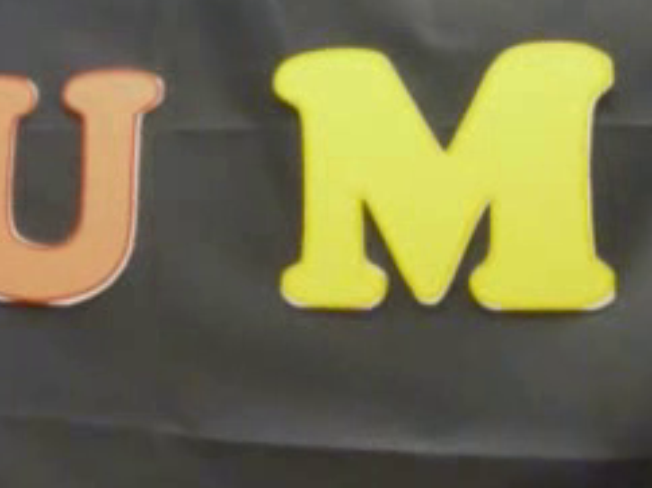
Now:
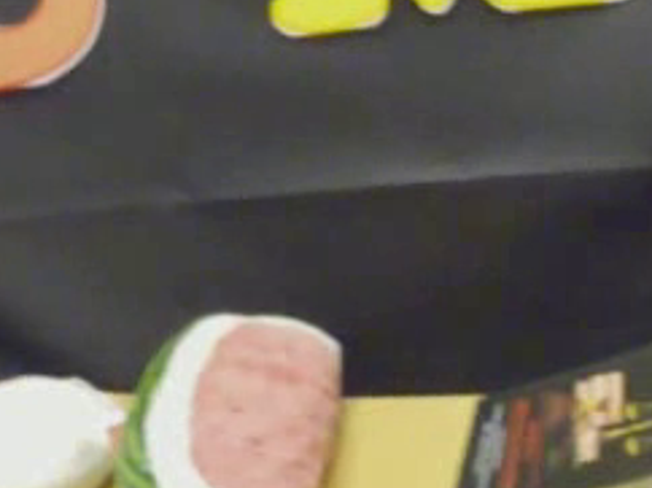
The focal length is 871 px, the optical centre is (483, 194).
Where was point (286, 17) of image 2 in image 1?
[294, 288]
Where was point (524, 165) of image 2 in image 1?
[489, 444]
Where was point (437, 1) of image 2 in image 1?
[430, 293]
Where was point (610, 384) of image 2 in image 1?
out of view
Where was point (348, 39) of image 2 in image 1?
[347, 316]
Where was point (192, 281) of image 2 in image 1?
out of view
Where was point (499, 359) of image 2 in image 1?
out of view
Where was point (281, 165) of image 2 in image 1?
[269, 416]
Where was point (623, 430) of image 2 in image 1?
out of view
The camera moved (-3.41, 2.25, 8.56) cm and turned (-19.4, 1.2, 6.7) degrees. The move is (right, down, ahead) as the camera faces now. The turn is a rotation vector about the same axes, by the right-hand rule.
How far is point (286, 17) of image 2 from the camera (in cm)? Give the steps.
In image 1: (294, 288)
Lens distortion: too large to triangulate
Depth ≈ 79.2 cm
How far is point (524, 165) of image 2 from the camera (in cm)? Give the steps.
In image 1: (489, 444)
Lens distortion: too large to triangulate
Depth ≈ 82.5 cm
